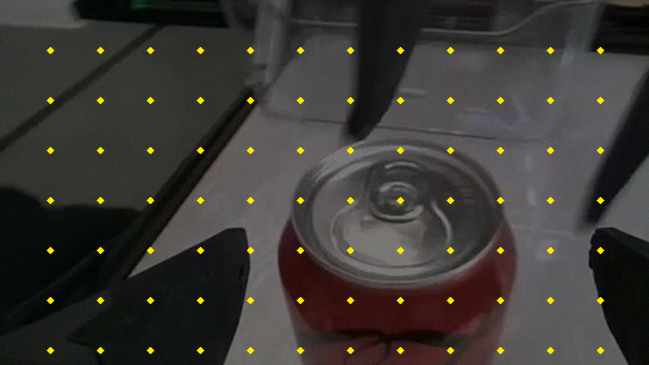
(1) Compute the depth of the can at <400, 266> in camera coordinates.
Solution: 3.9 inches
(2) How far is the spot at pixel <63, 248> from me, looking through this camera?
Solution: 12.0 inches
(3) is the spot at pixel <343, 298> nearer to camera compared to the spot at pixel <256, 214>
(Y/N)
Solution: Y
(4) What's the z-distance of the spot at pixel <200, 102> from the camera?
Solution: 17.1 inches
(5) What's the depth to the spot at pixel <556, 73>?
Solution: 11.8 inches
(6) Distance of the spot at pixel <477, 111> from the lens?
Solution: 13.1 inches
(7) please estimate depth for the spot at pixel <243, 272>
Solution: 4.3 inches
